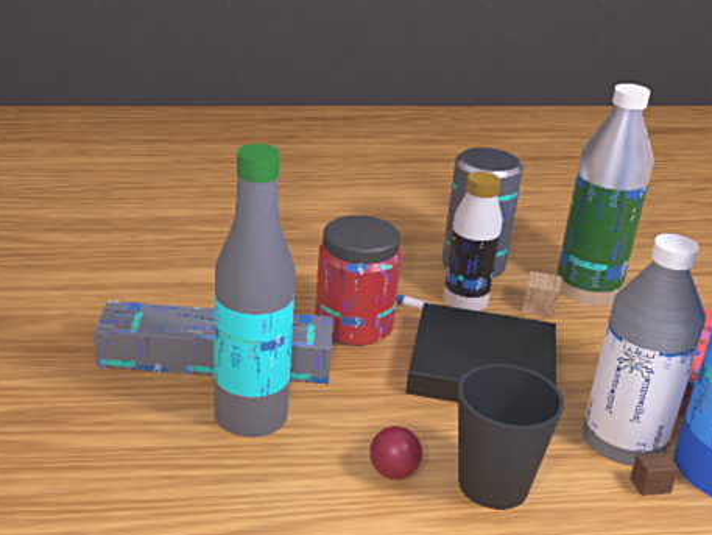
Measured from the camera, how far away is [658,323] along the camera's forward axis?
2.408ft

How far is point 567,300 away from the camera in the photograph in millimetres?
1007

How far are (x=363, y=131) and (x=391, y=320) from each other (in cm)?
49.6

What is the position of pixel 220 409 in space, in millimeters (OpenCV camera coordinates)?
(-107, 112, 785)

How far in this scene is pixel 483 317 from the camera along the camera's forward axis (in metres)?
0.922

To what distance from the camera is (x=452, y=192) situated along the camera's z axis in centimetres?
100.1

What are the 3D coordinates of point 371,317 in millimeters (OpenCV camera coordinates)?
(14, 44, 888)

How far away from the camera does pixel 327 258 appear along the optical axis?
874 millimetres

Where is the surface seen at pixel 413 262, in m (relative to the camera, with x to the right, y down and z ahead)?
(0.060, -0.005, 1.049)

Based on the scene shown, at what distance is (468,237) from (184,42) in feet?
1.952

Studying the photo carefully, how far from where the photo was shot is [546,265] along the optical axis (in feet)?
3.494

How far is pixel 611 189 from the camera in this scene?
0.940 metres

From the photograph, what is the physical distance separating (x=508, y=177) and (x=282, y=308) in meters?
0.326

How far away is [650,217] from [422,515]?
593mm

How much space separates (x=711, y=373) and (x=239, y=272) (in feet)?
1.154

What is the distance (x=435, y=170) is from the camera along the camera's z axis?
49.47 inches

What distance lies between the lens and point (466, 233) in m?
0.936
